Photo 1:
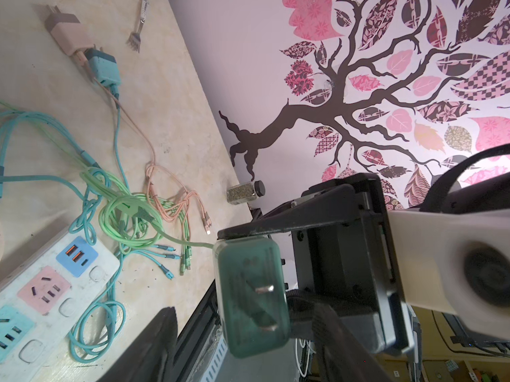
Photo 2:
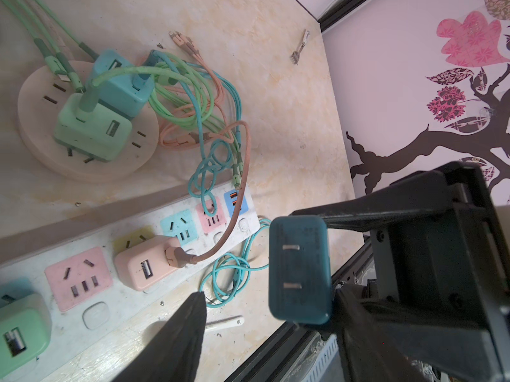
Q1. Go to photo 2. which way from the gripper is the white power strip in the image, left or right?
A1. left

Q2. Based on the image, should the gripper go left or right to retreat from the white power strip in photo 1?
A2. right

